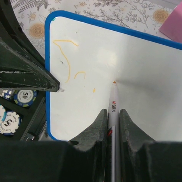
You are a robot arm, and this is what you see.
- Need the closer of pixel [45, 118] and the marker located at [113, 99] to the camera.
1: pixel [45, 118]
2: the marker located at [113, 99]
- 2: the marker located at [113, 99]
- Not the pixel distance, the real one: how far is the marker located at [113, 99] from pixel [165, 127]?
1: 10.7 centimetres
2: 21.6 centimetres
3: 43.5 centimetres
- 1: 10.7 centimetres
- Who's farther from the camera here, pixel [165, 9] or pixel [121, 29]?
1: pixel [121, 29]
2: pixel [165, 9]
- 2: pixel [165, 9]
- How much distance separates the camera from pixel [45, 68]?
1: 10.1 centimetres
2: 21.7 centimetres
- 2: 21.7 centimetres
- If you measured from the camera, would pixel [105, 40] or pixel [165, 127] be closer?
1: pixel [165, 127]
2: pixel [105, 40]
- 2: pixel [105, 40]
